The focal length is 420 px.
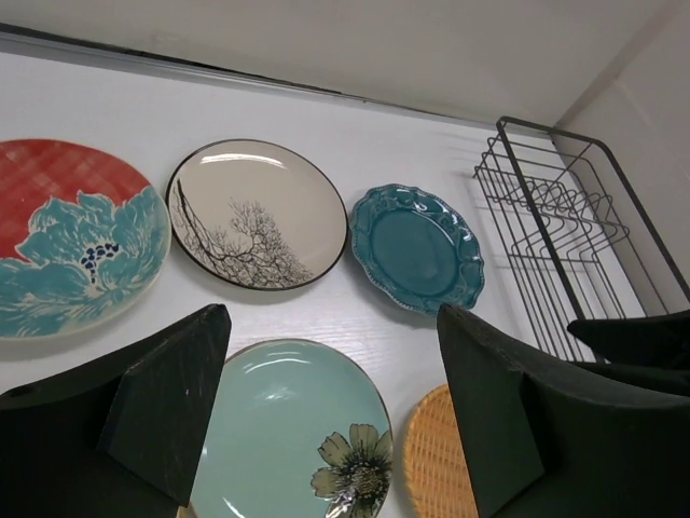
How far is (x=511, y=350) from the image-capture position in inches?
3.81

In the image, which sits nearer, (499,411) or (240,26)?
(499,411)

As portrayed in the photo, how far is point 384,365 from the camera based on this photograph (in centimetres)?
48.2

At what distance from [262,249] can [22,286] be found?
9.00 inches

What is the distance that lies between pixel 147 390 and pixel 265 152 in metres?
0.508

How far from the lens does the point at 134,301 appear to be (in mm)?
388

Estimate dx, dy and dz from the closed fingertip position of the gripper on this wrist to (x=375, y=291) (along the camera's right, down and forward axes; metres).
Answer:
(0.040, 0.017, 0.377)

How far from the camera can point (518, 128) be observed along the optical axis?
0.879 metres

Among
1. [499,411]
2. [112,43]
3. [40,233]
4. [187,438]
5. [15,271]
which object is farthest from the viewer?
[112,43]

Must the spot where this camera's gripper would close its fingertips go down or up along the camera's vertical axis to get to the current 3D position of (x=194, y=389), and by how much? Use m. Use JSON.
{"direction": "down", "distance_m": 0.018}

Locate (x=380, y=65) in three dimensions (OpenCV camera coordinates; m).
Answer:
(0.052, -0.324, 0.681)

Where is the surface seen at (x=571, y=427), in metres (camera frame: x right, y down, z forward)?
(0.033, 0.024, 0.061)

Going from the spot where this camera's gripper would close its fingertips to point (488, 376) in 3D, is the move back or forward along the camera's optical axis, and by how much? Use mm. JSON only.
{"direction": "back", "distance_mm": 53}

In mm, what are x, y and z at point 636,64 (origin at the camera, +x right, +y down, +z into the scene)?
(541, -376, 782)

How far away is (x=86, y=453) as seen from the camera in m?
0.069

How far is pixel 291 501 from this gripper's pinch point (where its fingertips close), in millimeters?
304

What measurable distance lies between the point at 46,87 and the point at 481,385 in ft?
1.944

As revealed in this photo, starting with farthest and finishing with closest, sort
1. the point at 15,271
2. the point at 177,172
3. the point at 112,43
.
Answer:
the point at 112,43
the point at 177,172
the point at 15,271

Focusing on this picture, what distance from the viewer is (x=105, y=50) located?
0.550 m

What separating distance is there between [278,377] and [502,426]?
36.2 centimetres

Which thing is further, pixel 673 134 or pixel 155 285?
pixel 673 134

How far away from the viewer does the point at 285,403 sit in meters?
0.417

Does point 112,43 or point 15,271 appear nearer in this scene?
point 15,271

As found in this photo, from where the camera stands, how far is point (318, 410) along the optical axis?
1.398 feet

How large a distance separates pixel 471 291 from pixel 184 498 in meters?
0.503

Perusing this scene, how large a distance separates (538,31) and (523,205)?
28.6cm

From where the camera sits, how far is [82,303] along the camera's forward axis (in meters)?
0.380
